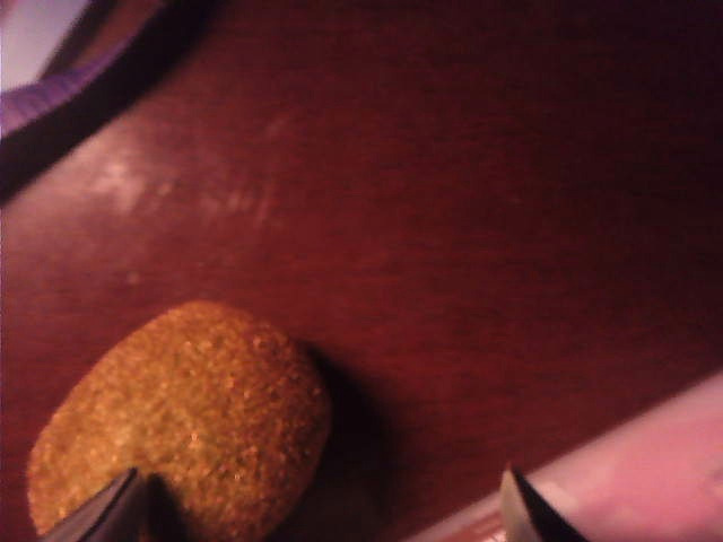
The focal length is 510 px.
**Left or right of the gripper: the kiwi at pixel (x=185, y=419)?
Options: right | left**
left

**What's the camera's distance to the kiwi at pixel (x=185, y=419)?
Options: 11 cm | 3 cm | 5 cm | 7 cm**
11 cm

